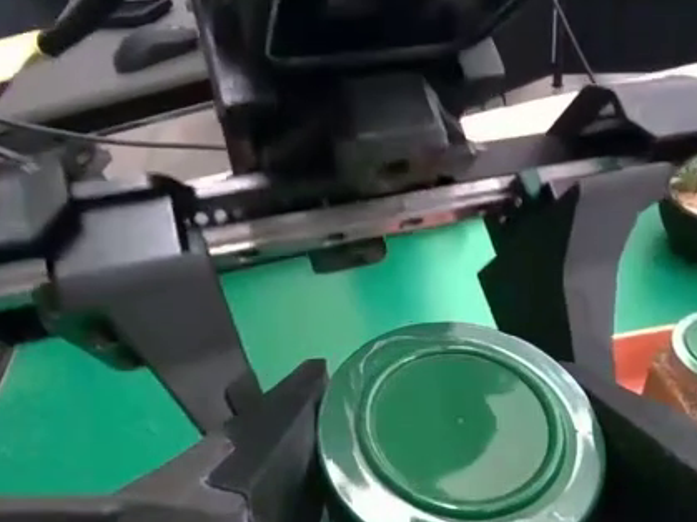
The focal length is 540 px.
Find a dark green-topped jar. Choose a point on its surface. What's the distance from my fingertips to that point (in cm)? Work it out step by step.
Where the fingertips would meet: pixel (446, 384), depth: about 10.9 cm
Dark green-topped jar: pixel (461, 448), depth: about 7.9 cm
Ahead = object depth - fingertip depth = 7.9 - 10.9 = -3.0 cm
Right of the fingertips: about -0.1 cm
Down from the fingertips: about 0.4 cm
Straight-line distance = sqrt(ahead^2 + right^2 + down^2) = sqrt((-3.0)^2 + (-0.1)^2 + 0.4^2) = 3.0 cm
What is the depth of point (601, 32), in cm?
195.5
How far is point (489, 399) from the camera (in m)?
0.086
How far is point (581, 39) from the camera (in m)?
1.966
